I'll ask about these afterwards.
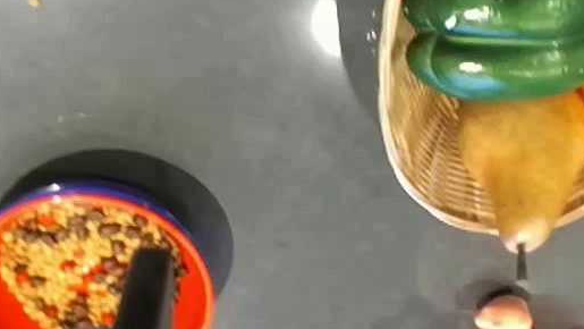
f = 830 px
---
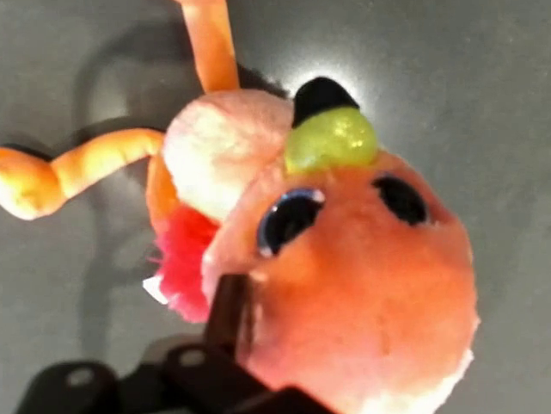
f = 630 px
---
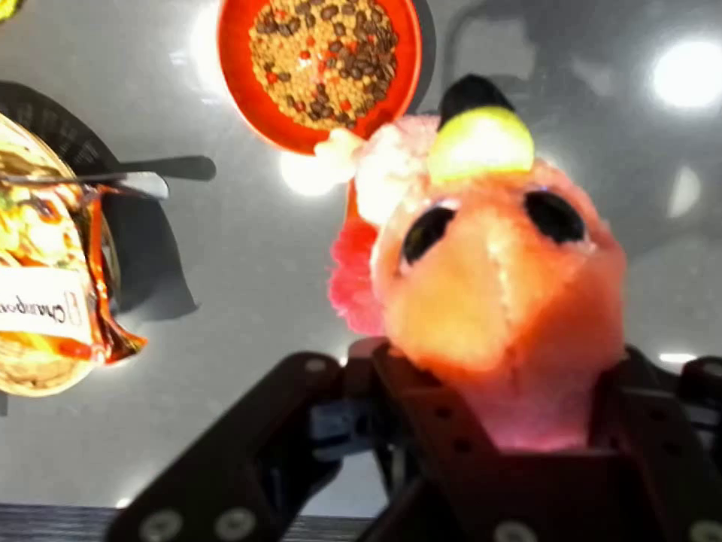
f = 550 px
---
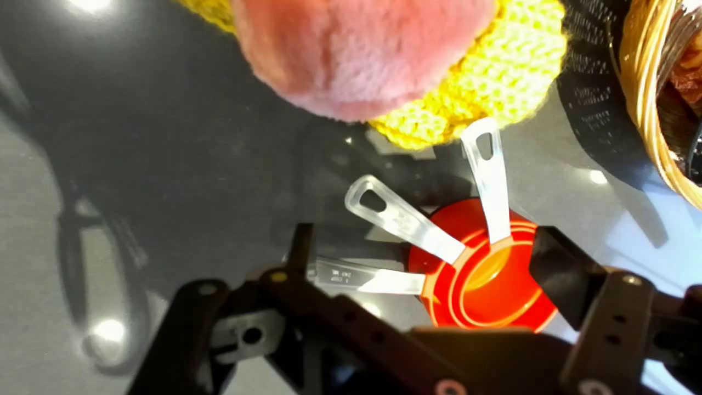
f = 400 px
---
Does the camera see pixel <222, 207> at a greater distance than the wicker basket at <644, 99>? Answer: yes
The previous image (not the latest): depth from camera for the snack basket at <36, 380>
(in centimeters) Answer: around 47.6 cm
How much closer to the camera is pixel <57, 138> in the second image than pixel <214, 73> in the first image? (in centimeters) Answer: 17.4 cm
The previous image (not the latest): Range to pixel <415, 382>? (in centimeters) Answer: around 11.6 cm
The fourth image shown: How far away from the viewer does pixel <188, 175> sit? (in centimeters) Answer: around 24.1 cm
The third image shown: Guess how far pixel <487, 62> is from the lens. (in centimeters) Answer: around 43.1 cm
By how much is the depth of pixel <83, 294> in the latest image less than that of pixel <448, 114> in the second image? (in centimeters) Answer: 7.7 cm
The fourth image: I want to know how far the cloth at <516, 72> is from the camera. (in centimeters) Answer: around 17.8 cm
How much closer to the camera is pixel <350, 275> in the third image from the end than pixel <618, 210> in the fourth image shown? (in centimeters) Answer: 14.3 cm
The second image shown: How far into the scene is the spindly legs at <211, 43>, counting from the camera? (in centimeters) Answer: around 26.6 cm
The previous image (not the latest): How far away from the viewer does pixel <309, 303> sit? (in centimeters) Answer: around 51.4 cm
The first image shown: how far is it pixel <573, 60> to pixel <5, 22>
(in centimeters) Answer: around 27.4 cm
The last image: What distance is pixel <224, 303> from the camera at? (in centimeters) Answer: around 10.3 cm
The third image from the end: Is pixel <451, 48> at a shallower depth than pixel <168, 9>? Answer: no
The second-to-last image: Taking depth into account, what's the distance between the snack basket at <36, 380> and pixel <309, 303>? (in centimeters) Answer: around 23.8 cm
